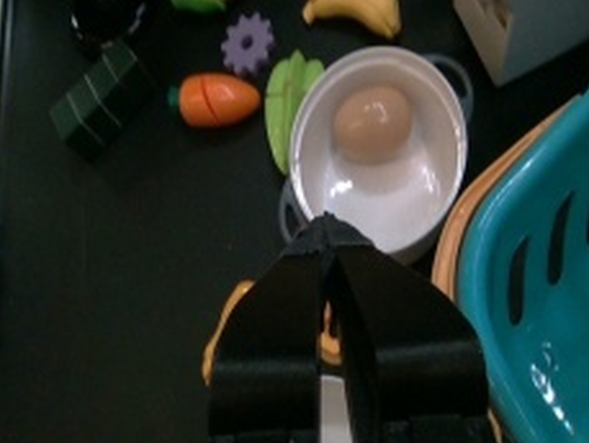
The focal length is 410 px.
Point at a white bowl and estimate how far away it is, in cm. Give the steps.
Position in the image: (399, 204)
Endpoints: (299, 111), (462, 180)
Size in the image = sqrt((462 - 299)^2 + (180 - 111)^2) = 177 px
Actual size ≈ 12.3 cm
Distance from the camera = focal length * actual size / size in the image = 410 * 12.3 / 177 = 28.5 cm
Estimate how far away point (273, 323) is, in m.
0.082
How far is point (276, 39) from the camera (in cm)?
39.6
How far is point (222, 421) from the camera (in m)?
0.070
